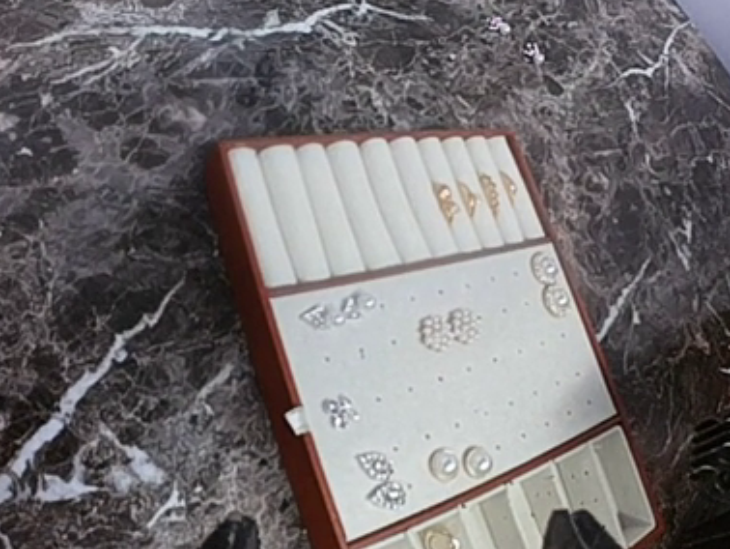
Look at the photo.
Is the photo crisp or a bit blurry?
A bit blurry

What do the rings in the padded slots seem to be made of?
Gold-coloured metal

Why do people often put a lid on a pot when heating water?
A lid keeps the heat in, so the water boils faster.

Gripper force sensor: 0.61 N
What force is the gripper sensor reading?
The gripper force sensor reads 0.61 N.

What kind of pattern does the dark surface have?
White, marble-like veins

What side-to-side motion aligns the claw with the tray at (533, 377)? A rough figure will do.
Right by 2 in

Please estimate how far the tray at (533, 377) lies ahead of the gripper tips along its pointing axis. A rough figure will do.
Roughly 6 in

